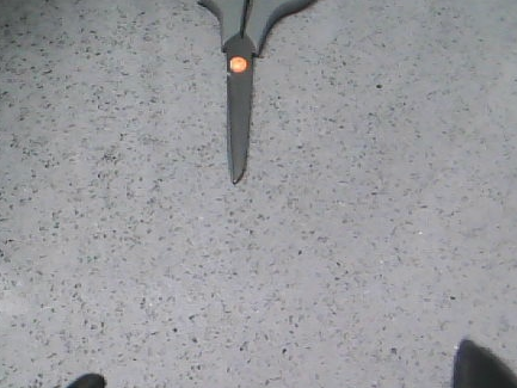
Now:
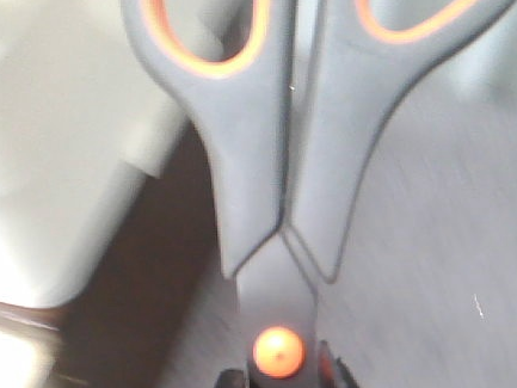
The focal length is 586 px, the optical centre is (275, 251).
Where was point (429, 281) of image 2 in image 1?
out of view
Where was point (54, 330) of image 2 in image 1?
out of view
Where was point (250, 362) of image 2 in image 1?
moved
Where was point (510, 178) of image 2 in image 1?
out of view
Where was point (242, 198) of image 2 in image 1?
moved
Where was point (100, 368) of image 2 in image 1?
out of view
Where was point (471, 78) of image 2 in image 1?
out of view
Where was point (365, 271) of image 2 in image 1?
out of view
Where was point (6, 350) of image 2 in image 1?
out of view
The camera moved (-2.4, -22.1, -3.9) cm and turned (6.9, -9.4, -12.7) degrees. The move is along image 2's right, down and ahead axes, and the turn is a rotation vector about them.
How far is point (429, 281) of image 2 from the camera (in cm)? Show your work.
In image 1: out of view, so can't triangulate
Estimated depth ≈ 50.1 cm
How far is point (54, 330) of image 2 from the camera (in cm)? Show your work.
In image 1: out of view, so can't triangulate
Estimated depth ≈ 21.7 cm
